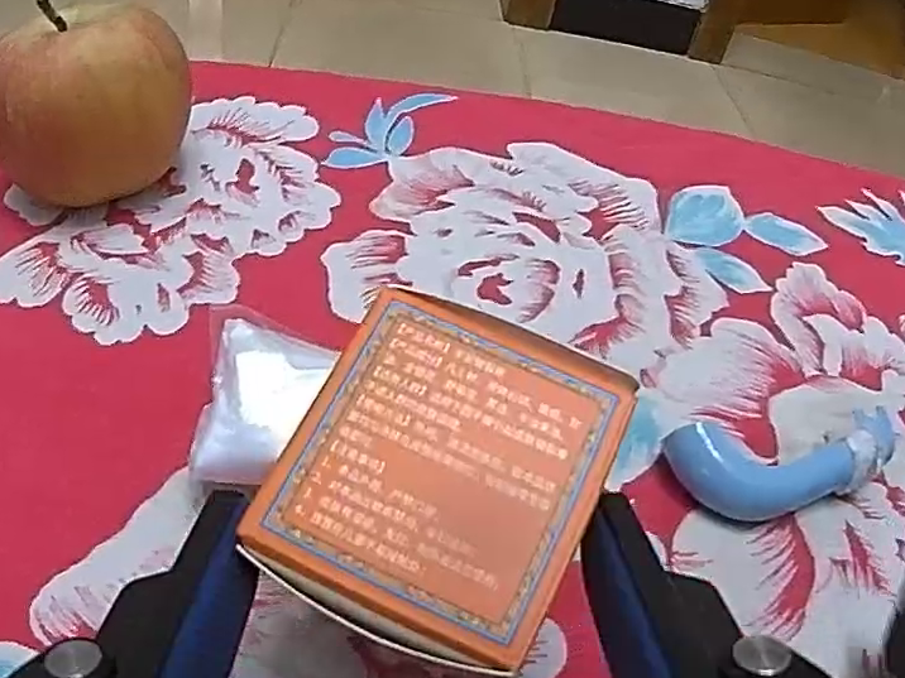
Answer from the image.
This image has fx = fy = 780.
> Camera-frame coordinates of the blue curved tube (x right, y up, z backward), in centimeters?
[7.5, -4.3, -18.1]
